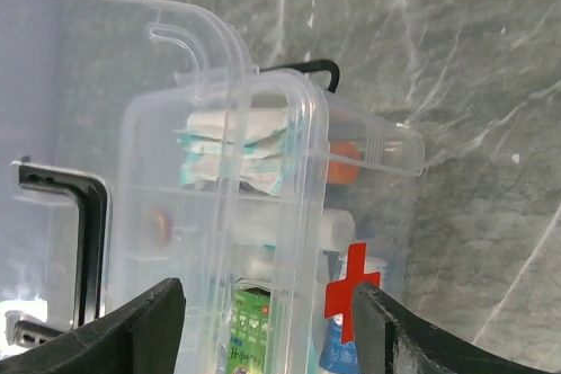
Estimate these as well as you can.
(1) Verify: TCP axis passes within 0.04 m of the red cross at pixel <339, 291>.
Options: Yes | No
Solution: No
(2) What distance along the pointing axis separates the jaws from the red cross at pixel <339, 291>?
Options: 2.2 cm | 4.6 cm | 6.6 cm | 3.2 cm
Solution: 4.6 cm
